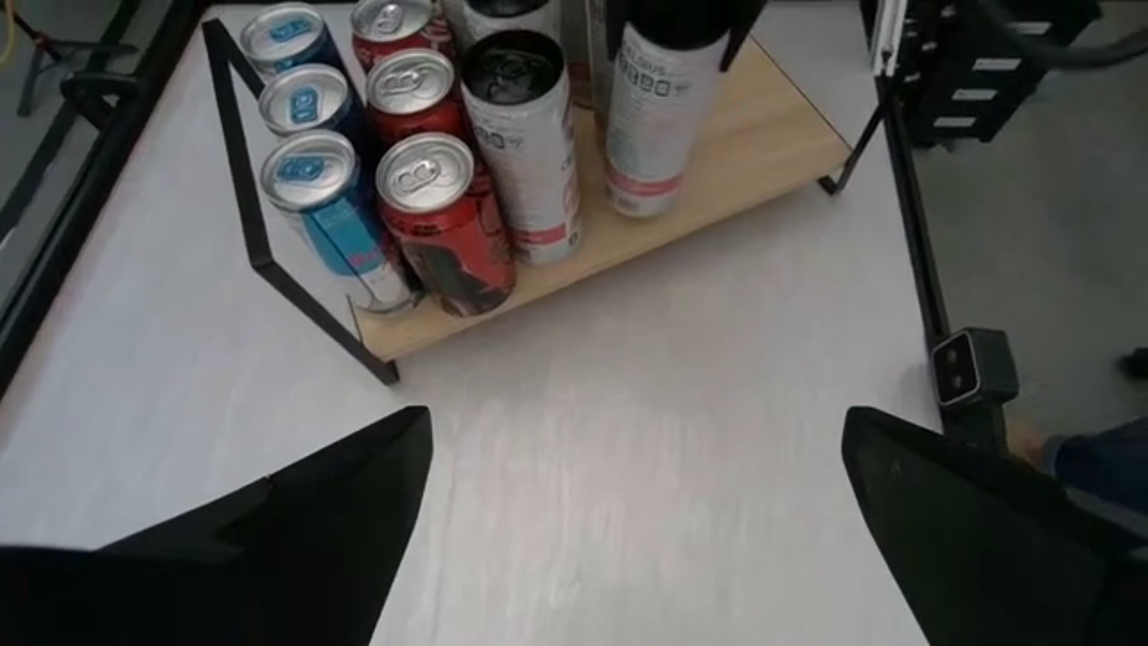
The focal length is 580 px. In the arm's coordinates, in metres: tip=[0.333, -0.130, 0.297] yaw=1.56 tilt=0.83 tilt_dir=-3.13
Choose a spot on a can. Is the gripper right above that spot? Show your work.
Can: pixel (436, 191)
Going straight down, the gripper lands at: (610, 574)
Error right in the picture ≈ -0.090 m
Error up in the picture ≈ 0.176 m
Picture right, in the arm's axes = (cos(yaw), sin(yaw)) = (cos(1.56), sin(1.56)) = (0.011, 1.000)
Picture up, in the arm's axes = (-sin(yaw), cos(yaw)) = (-1.000, 0.011)
Move = error right × picture right + error up × picture up = -0.090 × (0.011, 1.000) + 0.176 × (-1.000, 0.011) = (-0.177, -0.088) m
New position = tip + move = (0.333, -0.130) + (-0.177, -0.088) = (0.156, -0.218) m
Length of the move = √((-0.177)² + (-0.088)²) = 0.198 m
Lined up (within 0.02 m)? 0.198 ≥ 0.02, so no
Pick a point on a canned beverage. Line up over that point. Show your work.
Canned beverage: pixel (515, 83)
Going straight down, the gripper lands at: (610, 574)
Error right in the picture ≈ -0.044 m
Error up in the picture ≈ 0.214 m
Picture right, in the arm's axes = (cos(yaw), sin(yaw)) = (cos(1.56), sin(1.56)) = (0.011, 1.000)
Picture up, in the arm's axes = (-sin(yaw), cos(yaw)) = (-1.000, 0.011)
Move = error right × picture right + error up × picture up = -0.044 × (0.011, 1.000) + 0.214 × (-1.000, 0.011) = (-0.214, -0.042) m
New position = tip + move = (0.333, -0.130) + (-0.214, -0.042) = (0.119, -0.172) m
Length of the move = √((-0.214)² + (-0.042)²) = 0.218 m
Lined up to begin with (within 0.02 m)? 0.218 ≥ 0.02, so no
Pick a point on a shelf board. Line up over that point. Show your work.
Shelf board: pixel (772, 146)
Going straight down, the gripper lands at: (610, 574)
Error right in the picture ≈ 0.138 m
Error up in the picture ≈ 0.310 m
Picture right, in the arm's axes = (cos(yaw), sin(yaw)) = (cos(1.56), sin(1.56)) = (0.011, 1.000)
Picture up, in the arm's axes = (-sin(yaw), cos(yaw)) = (-1.000, 0.011)
Move = error right × picture right + error up × picture up = 0.138 × (0.011, 1.000) + 0.310 × (-1.000, 0.011) = (-0.308, 0.141) m
New position = tip + move = (0.333, -0.130) + (-0.308, 0.141) = (0.025, 0.011) m
Length of the move = √((-0.308)² + 0.141²) = 0.339 m
Lined up to begin with (within 0.02 m)? 0.339 ≥ 0.02, so no
